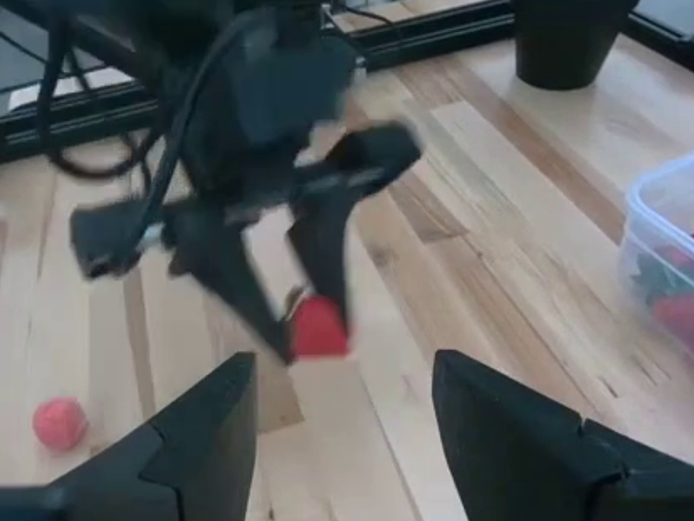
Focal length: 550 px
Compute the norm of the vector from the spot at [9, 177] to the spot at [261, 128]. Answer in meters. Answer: about 0.461 meters
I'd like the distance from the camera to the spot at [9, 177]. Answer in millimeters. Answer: about 544 millimeters
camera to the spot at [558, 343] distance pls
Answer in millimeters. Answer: about 368 millimeters
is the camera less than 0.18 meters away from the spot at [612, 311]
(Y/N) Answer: N
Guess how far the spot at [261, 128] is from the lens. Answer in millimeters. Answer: about 216 millimeters
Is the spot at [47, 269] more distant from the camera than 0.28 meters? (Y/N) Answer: Y
